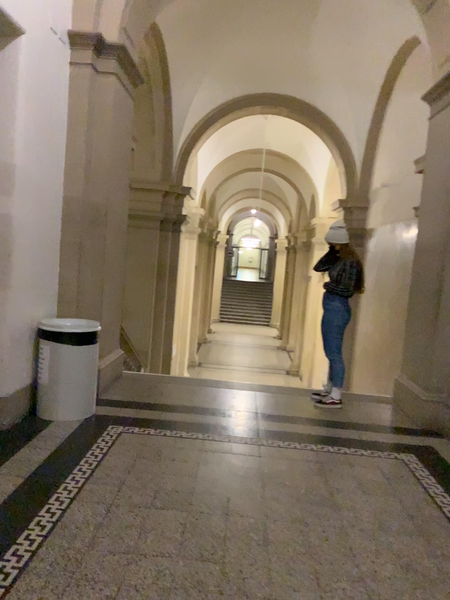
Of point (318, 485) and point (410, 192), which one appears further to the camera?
point (410, 192)

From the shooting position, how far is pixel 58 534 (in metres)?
2.26

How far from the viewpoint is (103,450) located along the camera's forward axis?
3217 millimetres

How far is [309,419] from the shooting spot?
4184mm

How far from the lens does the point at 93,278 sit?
438cm

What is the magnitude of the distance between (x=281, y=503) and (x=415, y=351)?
93.1 inches

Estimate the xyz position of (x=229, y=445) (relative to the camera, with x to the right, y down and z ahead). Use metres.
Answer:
(0.04, 1.06, 3.47)

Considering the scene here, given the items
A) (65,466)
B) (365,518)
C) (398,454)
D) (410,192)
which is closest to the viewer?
(365,518)

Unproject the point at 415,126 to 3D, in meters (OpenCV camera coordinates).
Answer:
(1.87, -1.64, 4.87)

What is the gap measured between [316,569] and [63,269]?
304 cm

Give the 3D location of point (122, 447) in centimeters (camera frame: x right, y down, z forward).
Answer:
(-68, 102, 328)

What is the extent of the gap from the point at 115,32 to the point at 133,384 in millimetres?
3180

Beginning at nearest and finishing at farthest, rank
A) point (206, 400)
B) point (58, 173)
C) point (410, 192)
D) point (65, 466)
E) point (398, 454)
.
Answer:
1. point (65, 466)
2. point (398, 454)
3. point (58, 173)
4. point (206, 400)
5. point (410, 192)

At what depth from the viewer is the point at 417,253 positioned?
15.1ft

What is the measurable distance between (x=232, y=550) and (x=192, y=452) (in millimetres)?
1087

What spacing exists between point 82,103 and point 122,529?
3316mm

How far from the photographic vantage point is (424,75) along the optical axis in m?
4.74

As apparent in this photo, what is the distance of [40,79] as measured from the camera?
3.61 meters

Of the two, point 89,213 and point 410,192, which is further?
point 410,192

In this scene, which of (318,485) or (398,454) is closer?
(318,485)

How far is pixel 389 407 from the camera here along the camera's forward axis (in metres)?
4.66

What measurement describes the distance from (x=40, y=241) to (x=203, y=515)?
2404mm

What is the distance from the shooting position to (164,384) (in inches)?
191
